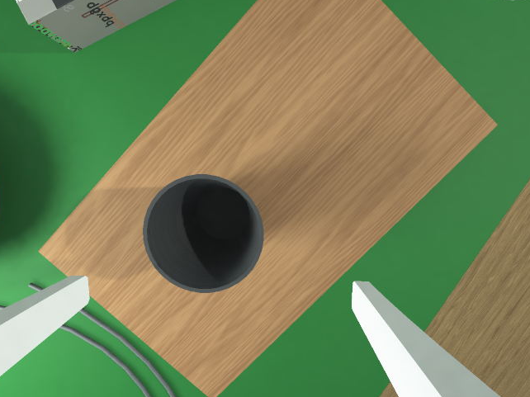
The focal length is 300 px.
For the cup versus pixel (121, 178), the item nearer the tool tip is the cup.
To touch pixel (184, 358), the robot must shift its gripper 8 centimetres to the left, 17 centimetres down and 20 centimetres forward.
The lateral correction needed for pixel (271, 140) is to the right.
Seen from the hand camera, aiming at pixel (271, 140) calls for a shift up.
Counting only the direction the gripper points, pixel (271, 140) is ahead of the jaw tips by 20 centimetres.
